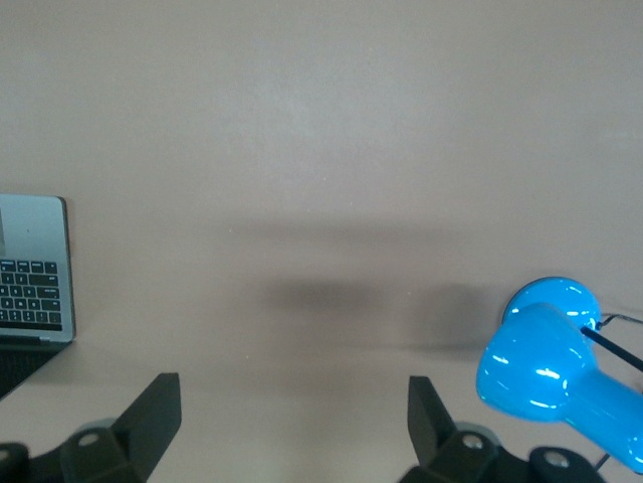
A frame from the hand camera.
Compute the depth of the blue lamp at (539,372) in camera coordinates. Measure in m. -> Somewhere near 0.321 m.
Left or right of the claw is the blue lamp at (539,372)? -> Right, that's it.
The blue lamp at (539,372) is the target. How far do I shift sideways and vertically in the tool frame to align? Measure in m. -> Shift 0.191 m to the right and 0.066 m down.
